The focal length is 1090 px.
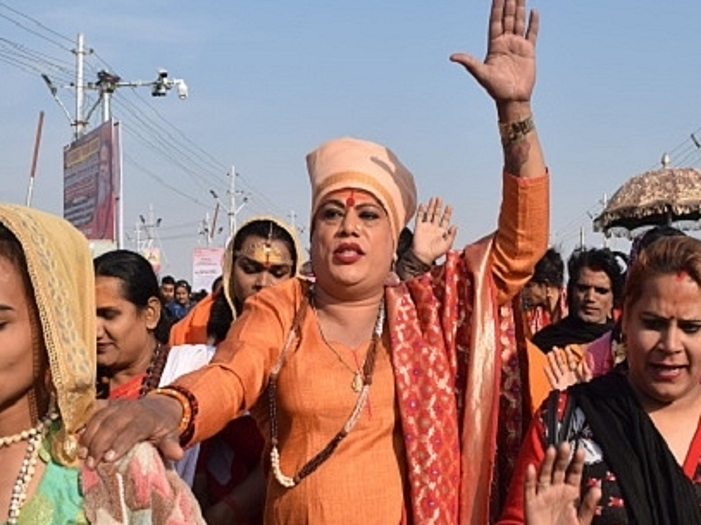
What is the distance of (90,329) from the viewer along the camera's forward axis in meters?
2.34

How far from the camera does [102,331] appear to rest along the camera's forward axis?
3.77 metres

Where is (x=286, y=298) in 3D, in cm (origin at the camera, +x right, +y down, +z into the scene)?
(-19, 11, 317)

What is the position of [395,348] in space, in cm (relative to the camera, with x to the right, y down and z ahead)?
(12, 24, 303)

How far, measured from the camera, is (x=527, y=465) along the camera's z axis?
262cm

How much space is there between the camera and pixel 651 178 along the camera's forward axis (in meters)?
12.2

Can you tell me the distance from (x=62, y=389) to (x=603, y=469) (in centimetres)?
130

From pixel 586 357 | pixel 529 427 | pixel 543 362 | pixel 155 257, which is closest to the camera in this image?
pixel 529 427

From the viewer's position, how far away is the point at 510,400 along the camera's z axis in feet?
10.4

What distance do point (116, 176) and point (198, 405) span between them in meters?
16.9

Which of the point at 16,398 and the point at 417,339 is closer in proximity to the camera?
the point at 16,398

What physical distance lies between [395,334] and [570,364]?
121cm

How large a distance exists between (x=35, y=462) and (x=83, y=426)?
122 mm

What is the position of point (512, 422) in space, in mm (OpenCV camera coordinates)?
(472, 467, 3190)

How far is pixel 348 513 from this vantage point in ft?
9.45

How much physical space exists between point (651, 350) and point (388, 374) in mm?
710

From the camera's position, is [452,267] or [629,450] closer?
[629,450]

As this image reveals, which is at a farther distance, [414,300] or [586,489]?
[414,300]

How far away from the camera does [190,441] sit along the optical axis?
2.61 meters

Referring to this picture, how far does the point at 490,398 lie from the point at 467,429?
11 centimetres

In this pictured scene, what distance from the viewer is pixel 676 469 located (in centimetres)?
263

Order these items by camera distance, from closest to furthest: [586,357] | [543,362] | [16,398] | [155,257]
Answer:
[16,398], [543,362], [586,357], [155,257]

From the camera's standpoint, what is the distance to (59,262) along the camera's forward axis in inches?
90.1
